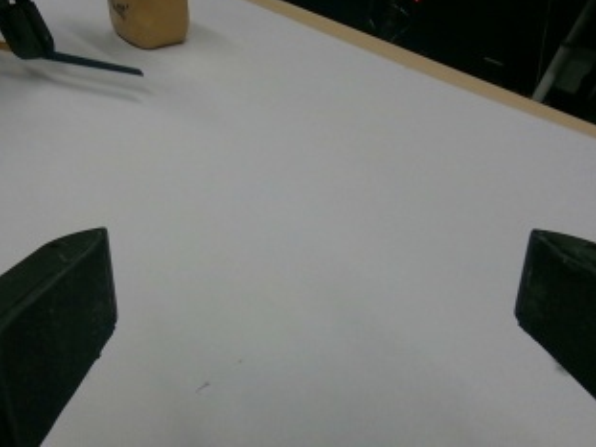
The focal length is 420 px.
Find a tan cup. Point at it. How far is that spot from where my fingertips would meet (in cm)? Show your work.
Where the fingertips would meet: pixel (311, 240), depth: about 11.2 cm
Tan cup: pixel (148, 8), depth: about 38.8 cm
Ahead = object depth - fingertip depth = 38.8 - 11.2 = 27.6 cm
Right of the fingertips: about -13.1 cm
Down from the fingertips: about -20.1 cm
Distance = sqrt(ahead^2 + right^2 + down^2) = sqrt(27.6^2 + (-13.1)^2 + (-20.1)^2) = 36.6 cm
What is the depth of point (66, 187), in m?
0.26
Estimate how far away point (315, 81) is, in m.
0.40
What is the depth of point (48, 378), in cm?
6.5
